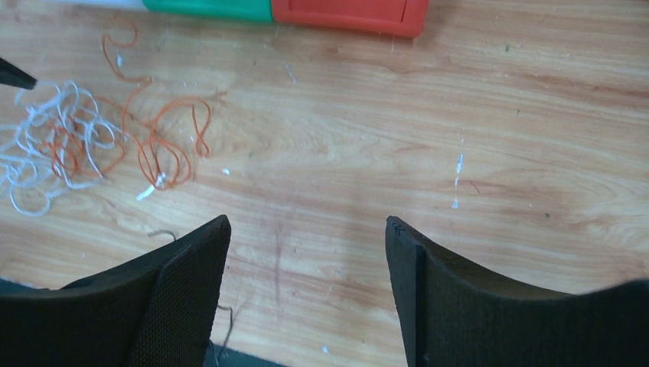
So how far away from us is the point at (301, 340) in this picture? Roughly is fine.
Somewhere near 10 in.
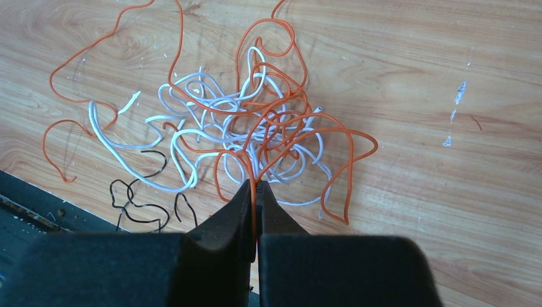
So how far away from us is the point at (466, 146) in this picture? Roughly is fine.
Somewhere near 7 in.
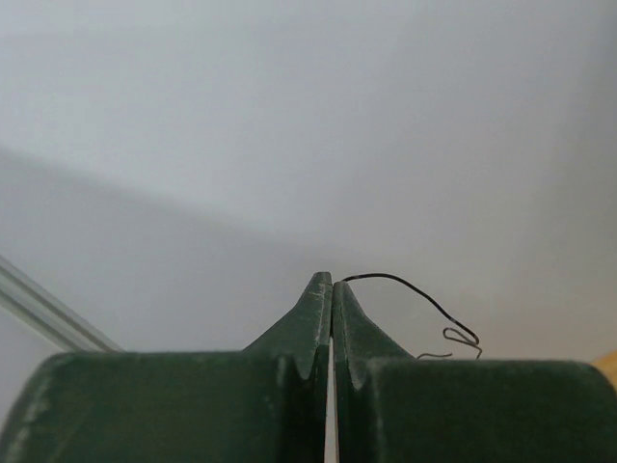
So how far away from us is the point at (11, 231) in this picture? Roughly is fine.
Somewhere near 20 in.
